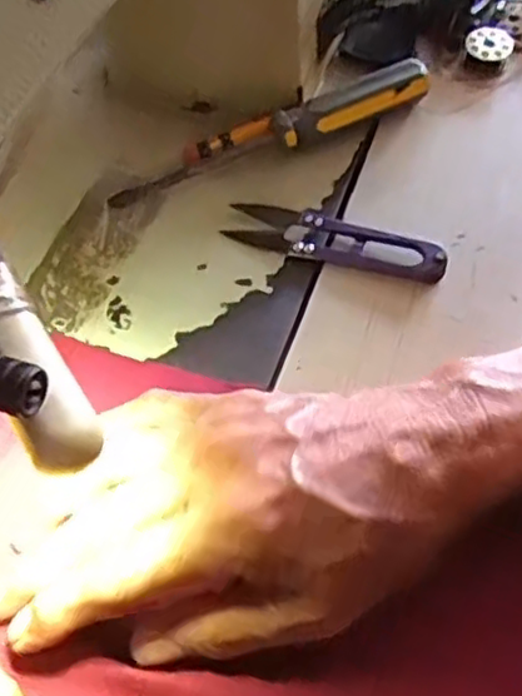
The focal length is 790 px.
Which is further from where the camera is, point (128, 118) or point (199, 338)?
point (128, 118)

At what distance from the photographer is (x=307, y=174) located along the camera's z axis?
0.379 m

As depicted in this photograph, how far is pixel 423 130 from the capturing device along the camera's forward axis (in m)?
0.408

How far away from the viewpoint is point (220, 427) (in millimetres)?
258

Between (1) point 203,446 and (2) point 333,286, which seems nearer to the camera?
(1) point 203,446

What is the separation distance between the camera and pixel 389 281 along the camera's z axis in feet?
1.137

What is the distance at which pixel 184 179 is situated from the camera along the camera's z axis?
1.241ft

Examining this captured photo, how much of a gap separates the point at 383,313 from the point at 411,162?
0.330 ft

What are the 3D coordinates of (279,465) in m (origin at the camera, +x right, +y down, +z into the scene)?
(0.006, 0.035, 0.239)

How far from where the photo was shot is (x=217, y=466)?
243mm

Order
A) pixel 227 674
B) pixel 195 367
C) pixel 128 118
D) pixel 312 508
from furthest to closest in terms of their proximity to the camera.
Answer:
pixel 128 118 → pixel 195 367 → pixel 227 674 → pixel 312 508

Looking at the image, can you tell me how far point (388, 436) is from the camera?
0.811 feet

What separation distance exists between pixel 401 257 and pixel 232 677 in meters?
0.190

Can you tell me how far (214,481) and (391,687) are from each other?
0.090 m

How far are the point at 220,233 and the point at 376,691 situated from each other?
0.206 metres

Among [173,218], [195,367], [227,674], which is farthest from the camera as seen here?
[173,218]

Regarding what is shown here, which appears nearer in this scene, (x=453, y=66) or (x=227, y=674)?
(x=227, y=674)

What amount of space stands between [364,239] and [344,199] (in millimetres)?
38

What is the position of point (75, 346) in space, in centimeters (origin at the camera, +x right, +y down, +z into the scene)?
(-7.8, -0.1, 33.4)

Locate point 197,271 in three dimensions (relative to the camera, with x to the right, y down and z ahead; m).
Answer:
(-0.029, -0.035, 0.357)

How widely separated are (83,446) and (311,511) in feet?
0.241

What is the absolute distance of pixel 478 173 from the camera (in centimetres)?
38.5

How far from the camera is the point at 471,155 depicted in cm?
39.1
